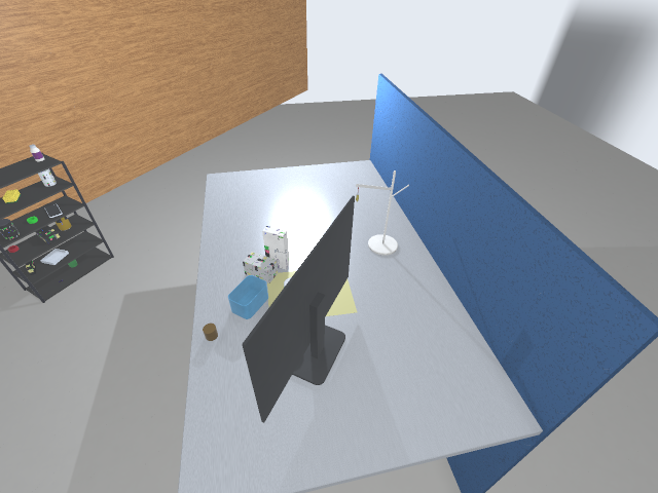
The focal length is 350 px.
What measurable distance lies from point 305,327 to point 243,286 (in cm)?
42.2

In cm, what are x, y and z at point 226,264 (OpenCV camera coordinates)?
(-44.6, 7.8, 152.3)

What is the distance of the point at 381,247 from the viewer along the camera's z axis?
1.610m

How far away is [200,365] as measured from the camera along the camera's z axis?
1163 millimetres

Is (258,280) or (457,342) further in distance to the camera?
(258,280)

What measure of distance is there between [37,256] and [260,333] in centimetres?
227.8

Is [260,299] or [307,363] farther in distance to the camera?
[260,299]

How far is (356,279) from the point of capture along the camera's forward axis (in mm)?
1469

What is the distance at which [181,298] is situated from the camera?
7.945 ft

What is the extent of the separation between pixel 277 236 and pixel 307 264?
52.5cm

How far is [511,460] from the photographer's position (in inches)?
47.02

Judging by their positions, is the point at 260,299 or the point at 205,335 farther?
the point at 260,299

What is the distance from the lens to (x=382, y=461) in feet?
3.142

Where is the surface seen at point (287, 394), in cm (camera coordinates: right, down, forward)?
(-13.0, 46.5, 109.3)

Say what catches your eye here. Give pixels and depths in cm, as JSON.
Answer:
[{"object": "bin", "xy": [247, 296], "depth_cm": 138.6}, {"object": "box", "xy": [277, 245], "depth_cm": 142.9}, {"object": "monitor", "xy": [301, 319], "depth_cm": 98.6}]

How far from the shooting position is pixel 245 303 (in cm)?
135.8

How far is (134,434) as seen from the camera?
5.754ft

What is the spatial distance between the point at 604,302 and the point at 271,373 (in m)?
0.796
